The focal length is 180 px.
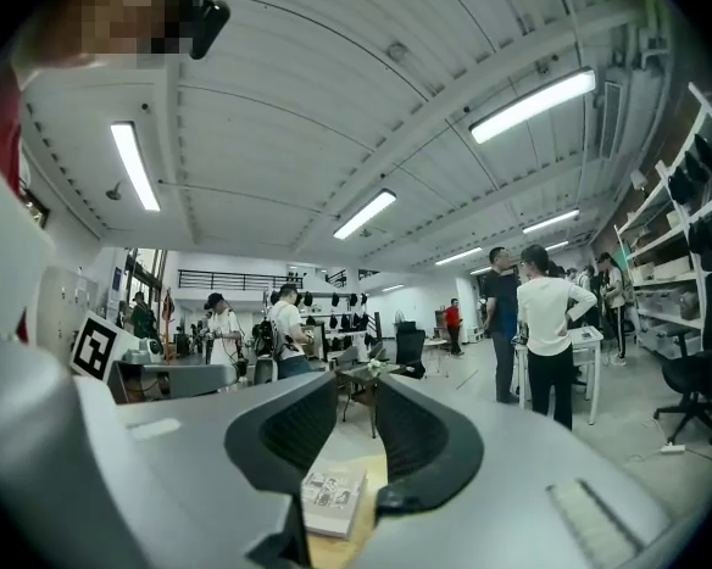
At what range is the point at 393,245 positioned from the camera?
12.711 feet

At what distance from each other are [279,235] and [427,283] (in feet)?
12.472

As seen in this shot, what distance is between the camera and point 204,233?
256.0 centimetres

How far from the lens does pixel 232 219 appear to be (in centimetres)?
239.3

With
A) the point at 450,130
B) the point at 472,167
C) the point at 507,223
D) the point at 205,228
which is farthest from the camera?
the point at 507,223

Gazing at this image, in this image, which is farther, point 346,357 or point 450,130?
point 346,357

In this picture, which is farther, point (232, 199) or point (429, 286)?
point (429, 286)

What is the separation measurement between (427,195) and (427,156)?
74.2cm

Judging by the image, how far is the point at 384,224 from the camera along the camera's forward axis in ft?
10.237

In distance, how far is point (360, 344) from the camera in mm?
3355

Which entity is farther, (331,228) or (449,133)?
(331,228)

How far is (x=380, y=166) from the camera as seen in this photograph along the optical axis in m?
1.598

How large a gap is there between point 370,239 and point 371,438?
324.6 centimetres

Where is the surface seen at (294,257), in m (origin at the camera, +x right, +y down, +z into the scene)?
(-1.282, -0.558, 3.668)

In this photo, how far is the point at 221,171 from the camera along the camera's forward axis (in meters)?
1.496

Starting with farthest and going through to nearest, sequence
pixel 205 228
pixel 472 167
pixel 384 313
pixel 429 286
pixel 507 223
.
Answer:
pixel 384 313 → pixel 429 286 → pixel 507 223 → pixel 205 228 → pixel 472 167

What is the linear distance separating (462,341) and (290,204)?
213.96 inches

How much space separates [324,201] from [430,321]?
3977 mm

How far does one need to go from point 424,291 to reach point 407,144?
13.186 feet

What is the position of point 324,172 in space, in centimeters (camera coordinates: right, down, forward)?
(-34.6, -124.7, 182.5)

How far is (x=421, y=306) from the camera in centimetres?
488.1

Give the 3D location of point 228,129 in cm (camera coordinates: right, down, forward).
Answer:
(-109.5, -132.4, 108.3)

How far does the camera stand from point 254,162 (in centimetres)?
151.7
